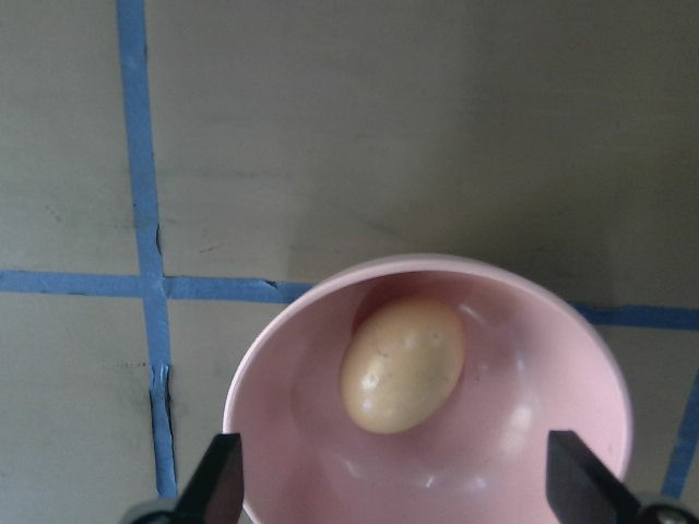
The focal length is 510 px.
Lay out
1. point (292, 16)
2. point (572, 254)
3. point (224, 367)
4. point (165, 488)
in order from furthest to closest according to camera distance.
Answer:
1. point (165, 488)
2. point (224, 367)
3. point (572, 254)
4. point (292, 16)

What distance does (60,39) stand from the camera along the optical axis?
186 millimetres

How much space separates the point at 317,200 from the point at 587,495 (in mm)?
133

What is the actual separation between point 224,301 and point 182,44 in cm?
10.2

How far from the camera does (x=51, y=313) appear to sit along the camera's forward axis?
22.1cm

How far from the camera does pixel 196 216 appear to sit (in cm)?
20.5

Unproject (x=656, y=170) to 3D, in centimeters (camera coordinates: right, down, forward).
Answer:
(11.5, -3.4, 19.1)

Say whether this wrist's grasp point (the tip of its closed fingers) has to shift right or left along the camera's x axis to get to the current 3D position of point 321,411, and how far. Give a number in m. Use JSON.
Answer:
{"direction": "left", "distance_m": 0.025}

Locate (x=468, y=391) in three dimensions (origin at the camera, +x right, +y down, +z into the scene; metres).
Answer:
(0.048, 0.055, 0.215)

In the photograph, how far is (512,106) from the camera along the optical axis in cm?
18.6

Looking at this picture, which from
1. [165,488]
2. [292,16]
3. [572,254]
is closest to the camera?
[292,16]

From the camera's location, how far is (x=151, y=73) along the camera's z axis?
0.618 ft

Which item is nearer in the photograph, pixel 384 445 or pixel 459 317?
pixel 459 317

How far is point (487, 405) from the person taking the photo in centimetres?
21.4

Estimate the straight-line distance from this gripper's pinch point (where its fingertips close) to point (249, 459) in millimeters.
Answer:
55

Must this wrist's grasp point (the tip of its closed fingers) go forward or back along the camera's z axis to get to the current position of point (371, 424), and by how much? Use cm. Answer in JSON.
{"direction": "forward", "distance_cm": 3.0}

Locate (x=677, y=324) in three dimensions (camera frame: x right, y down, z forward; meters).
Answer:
(0.134, 0.027, 0.209)

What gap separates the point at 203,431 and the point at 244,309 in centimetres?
6.7

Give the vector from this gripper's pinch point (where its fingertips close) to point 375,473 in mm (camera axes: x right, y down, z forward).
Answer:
(-3, 32, 55)

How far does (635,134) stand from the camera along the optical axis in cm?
18.7

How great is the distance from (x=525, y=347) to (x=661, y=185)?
0.08m

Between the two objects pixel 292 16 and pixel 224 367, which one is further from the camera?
pixel 224 367

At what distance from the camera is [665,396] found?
0.22 metres

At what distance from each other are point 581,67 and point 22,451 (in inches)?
11.80

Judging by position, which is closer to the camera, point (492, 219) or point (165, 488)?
point (492, 219)

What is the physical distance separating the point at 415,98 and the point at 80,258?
152 mm

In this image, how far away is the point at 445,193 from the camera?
0.647 feet
